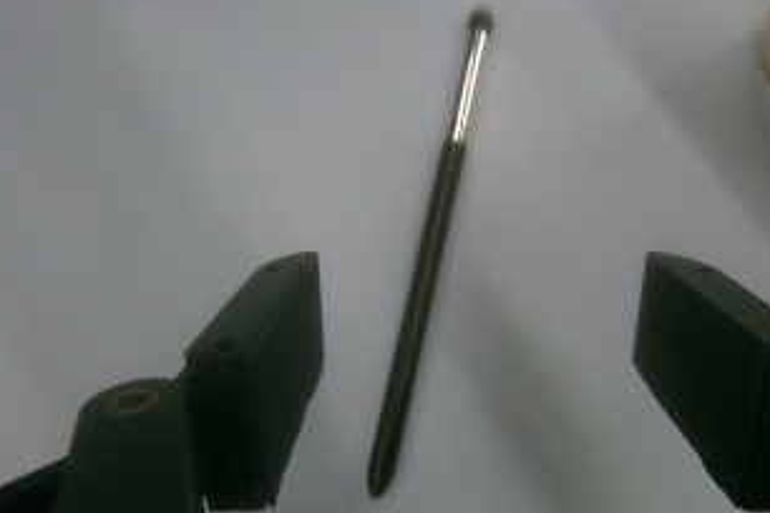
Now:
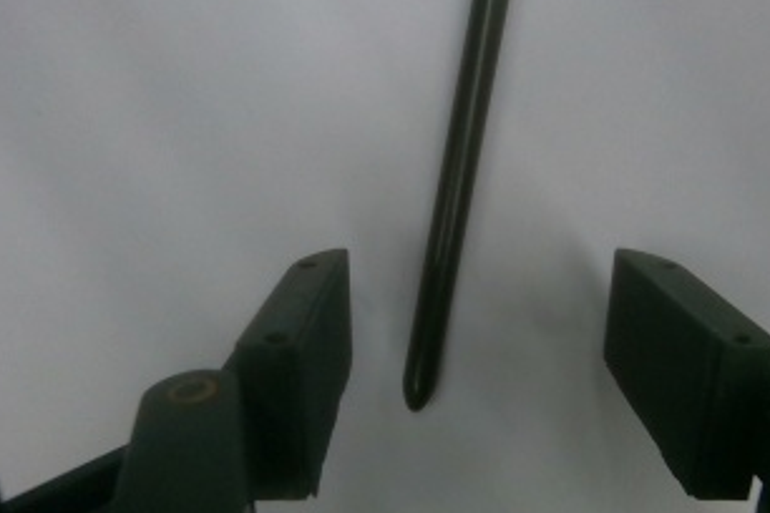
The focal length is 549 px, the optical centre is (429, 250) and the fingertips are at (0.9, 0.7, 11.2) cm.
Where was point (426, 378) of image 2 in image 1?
[386, 468]
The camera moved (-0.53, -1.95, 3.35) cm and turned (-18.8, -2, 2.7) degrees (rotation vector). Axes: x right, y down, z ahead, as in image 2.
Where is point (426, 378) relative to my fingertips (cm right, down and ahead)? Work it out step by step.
In image 1: (386, 468)
Lens distortion: small
Without the rotation = (386, 468) rotated by (18.8, 2, -2.7) degrees = (413, 278)
Shift in y = 278 − 378 = -100 px
Pixels from centre = 278 − 250 = 28 px
Depth = (focal length × move down − pixels from centre × move ahead) / shift = (549 × (-1.95) − 28 × 3.35) / (-100) = (-1070.55 − 93.8) / (-100) = -1164.35 / (-100) = 11.6 cm
Right of the camera = (x − centre x) × depth / focal length = (426 − 429) × 11.6 / 549 = -0.1 cm
Down from the camera = (y − centre y) × depth / focal length = (378 − 250) × 11.6 / 549 = 2.7 cm
From the fingertips = (right, down, depth) − fingertips = (-0.1, 2.7, 11.6) − (0.9, 0.7, 11.2) = (-1.0, 2.0, 0.4) cm
Between the fingers? no
